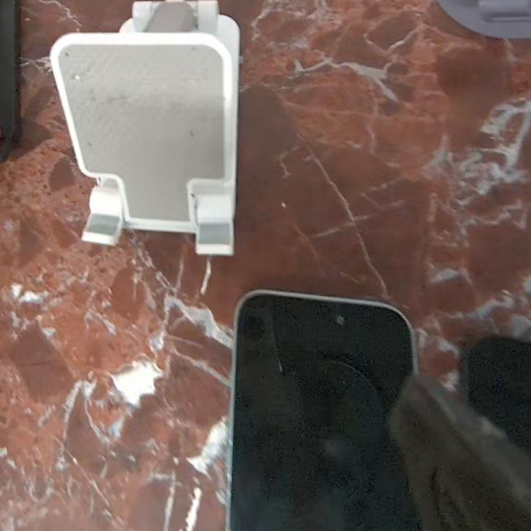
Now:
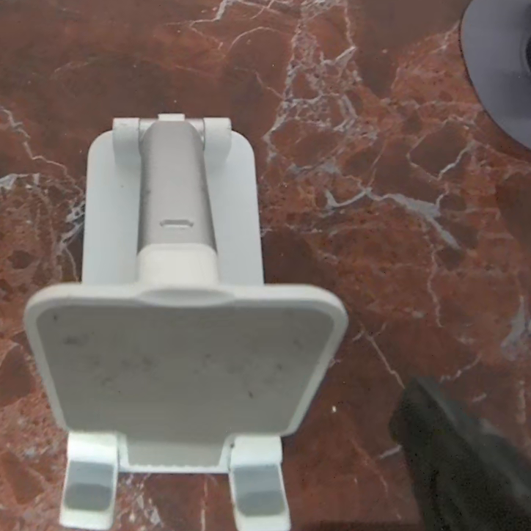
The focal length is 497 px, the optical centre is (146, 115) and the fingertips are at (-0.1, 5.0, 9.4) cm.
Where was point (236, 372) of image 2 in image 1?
[178, 109]
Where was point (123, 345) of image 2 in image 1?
[107, 81]
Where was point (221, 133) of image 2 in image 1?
[210, 11]
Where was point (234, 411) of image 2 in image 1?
[184, 152]
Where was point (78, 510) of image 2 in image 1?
[93, 232]
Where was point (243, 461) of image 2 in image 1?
[205, 217]
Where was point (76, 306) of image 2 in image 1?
[77, 45]
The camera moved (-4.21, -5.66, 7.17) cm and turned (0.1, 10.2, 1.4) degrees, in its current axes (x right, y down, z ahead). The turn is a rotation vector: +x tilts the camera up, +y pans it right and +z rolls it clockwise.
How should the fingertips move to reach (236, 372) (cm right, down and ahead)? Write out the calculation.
In image 1: (178, 109)
Lens distortion: small
With the camera's turn undone = (178, 109) rotated by (-0.1, -10.2, -1.4) degrees = (89, 110)
Disparity in y = 110 - 372 = -262 px
Pixels from centre = 110 - 115 = -5 px
Depth = (focal length · move down - pixels from centre · move ahead) / disparity = (497 · (-5.66) - (-5) · 7.17) / (-262) = (-2813.02 - (-35.85)) / (-262) = -2777.17 / (-262) = 10.6 cm
Right of the camera ≈ 1.9 cm
Down from the camera ≈ 5.1 cm
From the fingertips = (right, down, depth) - fingertips = (1.9, 5.1, 10.6) - (-0.1, 5.0, 9.4) = (2.0, 0.1, 1.2) cm
Between the fingers? maybe
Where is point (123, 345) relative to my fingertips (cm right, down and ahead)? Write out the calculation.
In image 1: (107, 81)
Lens distortion: small
With the camera's turn undone = (107, 81) rotated by (-0.1, -10.2, -1.4) degrees = (15, 83)
Disparity in y = 83 - 345 = -262 px
Pixels from centre = 83 - 115 = -32 px
Depth = (focal length · move down - pixels from centre · move ahead) / disparity = (497 · (-5.66) - (-32) · 7.17) / (-262) = (-2813.02 - (-229.44)) / (-262) = -2583.58 / (-262) = 9.9 cm
Right of the camera ≈ -0.4 cm
Down from the camera ≈ 4.3 cm
From the fingertips = (right, down, depth) - fingertips = (-0.4, 4.3, 9.9) - (-0.1, 5.0, 9.4) = (-0.3, -0.7, 0.5) cm
Between the fingers? maybe
